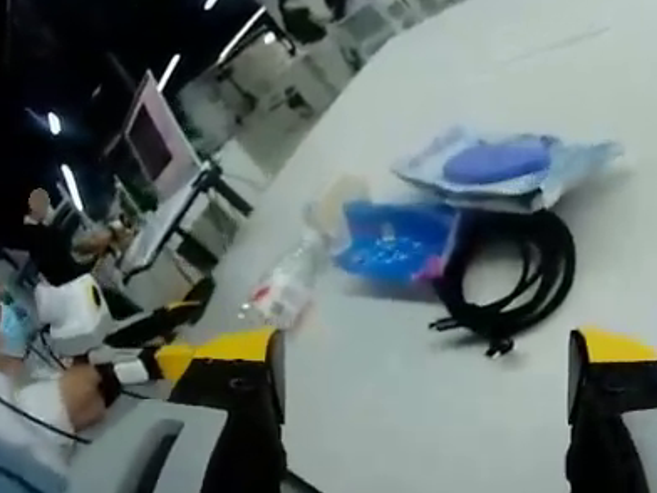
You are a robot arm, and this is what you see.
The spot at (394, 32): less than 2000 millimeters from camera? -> no
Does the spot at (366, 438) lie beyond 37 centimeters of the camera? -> no
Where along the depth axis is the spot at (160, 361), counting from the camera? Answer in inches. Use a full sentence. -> From the viewpoint of this photo, the spot at (160, 361) is 11.6 inches away.
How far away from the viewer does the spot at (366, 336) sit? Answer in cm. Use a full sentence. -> The camera sees the spot at (366, 336) at a depth of 31.2 centimeters.
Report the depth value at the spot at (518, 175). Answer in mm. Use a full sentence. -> The spot at (518, 175) appears at a camera distance of 236 millimeters.
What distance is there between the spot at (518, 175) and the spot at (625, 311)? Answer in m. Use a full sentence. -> The segment joining the spot at (518, 175) and the spot at (625, 311) has a length of 0.133 meters.
